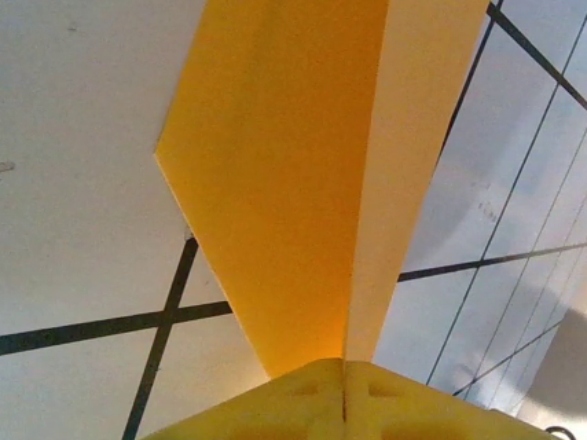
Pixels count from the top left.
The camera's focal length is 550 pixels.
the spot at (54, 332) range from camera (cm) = 10.1
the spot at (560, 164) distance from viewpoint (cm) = 31.9
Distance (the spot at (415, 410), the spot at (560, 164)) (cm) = 29.2
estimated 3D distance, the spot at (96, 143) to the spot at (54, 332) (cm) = 3.6
